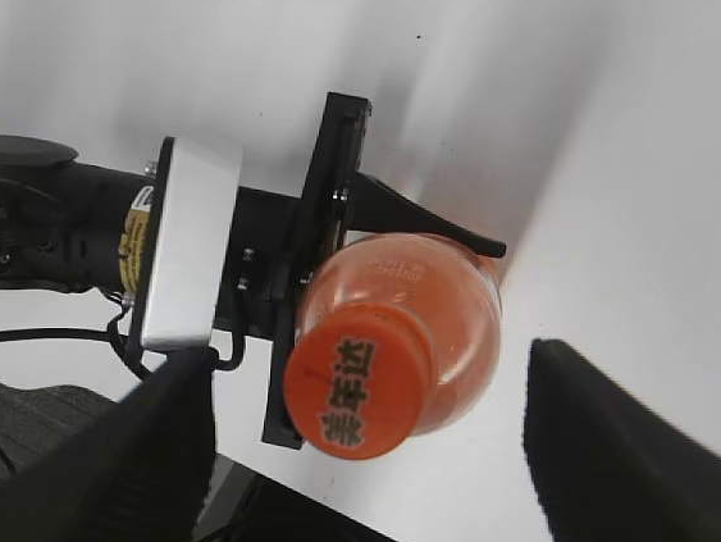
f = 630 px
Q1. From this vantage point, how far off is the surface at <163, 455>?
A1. 9.5 cm.

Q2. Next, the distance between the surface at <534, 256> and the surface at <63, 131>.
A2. 31.0 cm.

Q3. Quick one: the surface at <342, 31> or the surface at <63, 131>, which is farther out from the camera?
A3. The surface at <63, 131>.

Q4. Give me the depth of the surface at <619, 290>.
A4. 33.7 cm.

